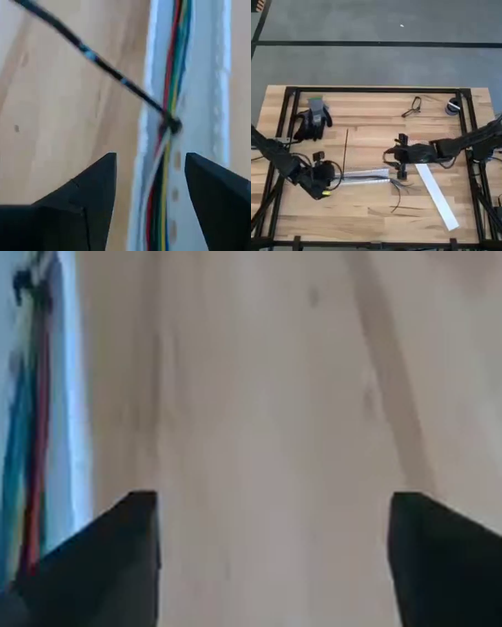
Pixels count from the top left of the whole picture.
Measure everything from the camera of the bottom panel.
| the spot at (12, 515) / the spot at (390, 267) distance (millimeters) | 226 |
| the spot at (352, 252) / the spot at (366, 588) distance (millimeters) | 191 |
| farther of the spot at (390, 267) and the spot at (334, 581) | spot at (390, 267) |
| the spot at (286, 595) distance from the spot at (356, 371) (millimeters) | 115 |
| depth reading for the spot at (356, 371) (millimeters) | 317 |
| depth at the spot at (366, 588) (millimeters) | 252 |
